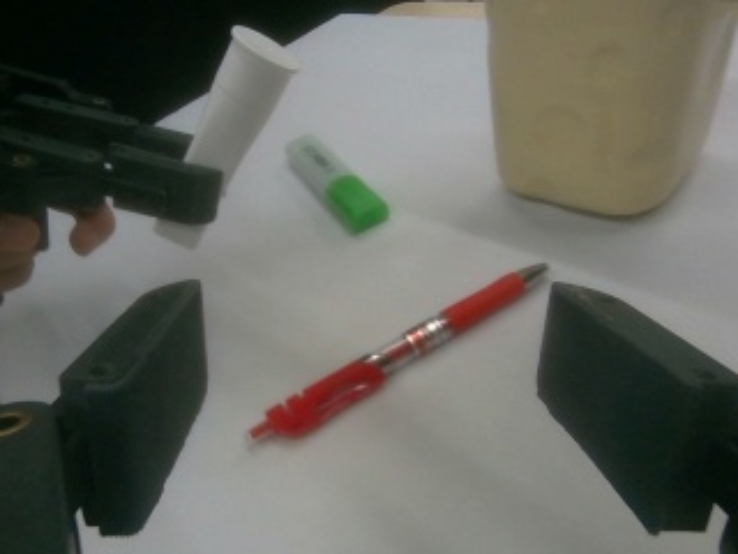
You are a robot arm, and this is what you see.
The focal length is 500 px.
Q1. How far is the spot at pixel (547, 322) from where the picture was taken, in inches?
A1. 3.9

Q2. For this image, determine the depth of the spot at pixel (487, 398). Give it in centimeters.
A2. 19.8

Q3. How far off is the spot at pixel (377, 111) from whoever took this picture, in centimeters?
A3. 39.4

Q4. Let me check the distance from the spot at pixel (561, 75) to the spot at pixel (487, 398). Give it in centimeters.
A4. 13.5

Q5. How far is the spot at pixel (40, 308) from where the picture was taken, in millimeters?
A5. 302

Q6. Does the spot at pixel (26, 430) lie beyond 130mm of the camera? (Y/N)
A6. N

